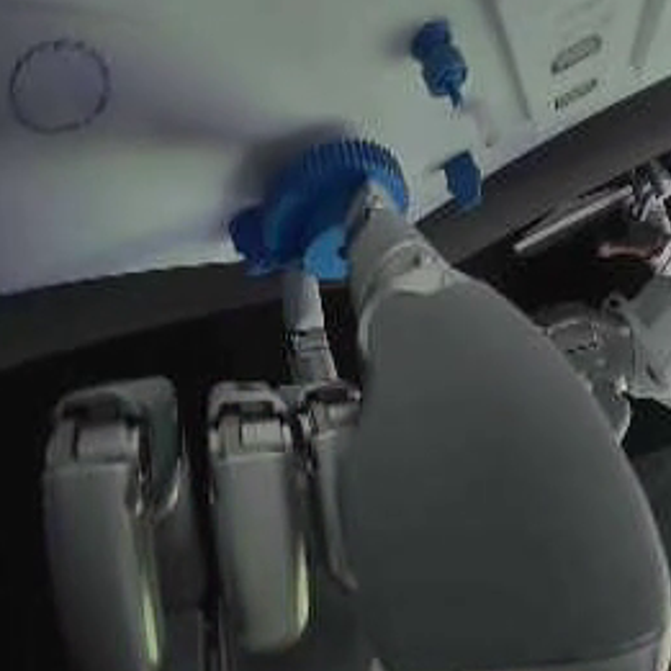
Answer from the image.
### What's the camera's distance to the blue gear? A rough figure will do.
5 inches.

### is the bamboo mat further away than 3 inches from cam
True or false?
There isn't a bamboo mat in this view.

